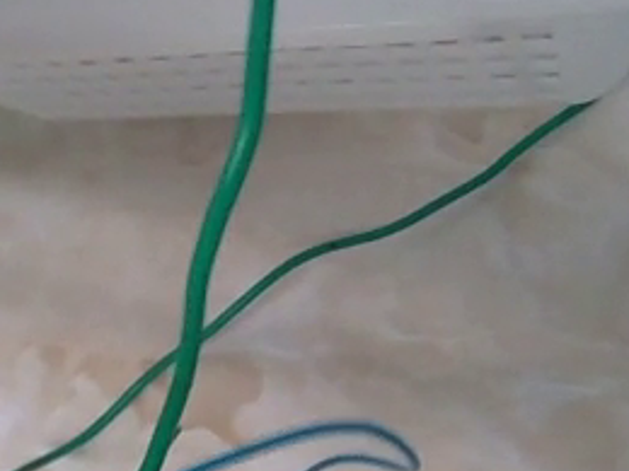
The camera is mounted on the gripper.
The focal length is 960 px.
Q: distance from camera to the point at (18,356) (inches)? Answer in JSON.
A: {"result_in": 11.6}
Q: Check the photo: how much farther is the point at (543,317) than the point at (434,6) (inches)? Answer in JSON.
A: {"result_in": 3.1}
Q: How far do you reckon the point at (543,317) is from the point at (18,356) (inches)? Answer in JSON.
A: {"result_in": 6.3}
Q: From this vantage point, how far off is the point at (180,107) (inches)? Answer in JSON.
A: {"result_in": 11.5}
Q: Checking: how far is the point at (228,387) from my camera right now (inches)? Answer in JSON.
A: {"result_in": 10.7}
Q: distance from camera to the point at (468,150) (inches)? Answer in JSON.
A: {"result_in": 11.0}
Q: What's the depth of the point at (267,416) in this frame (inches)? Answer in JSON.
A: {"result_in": 10.4}
